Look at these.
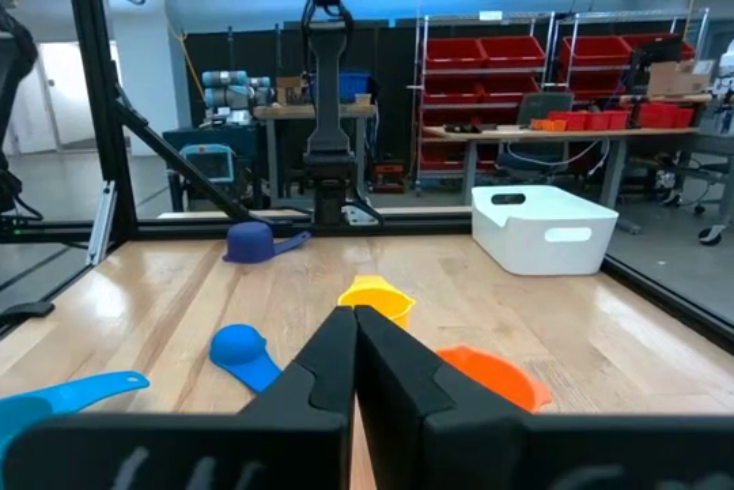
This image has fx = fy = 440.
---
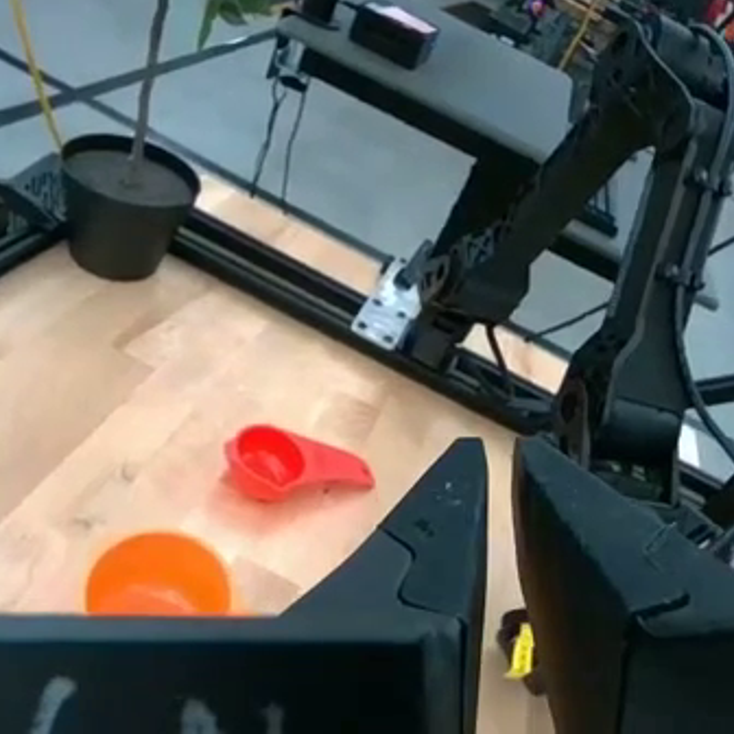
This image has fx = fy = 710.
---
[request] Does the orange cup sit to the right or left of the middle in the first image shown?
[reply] right
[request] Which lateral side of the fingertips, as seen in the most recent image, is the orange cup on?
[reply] left
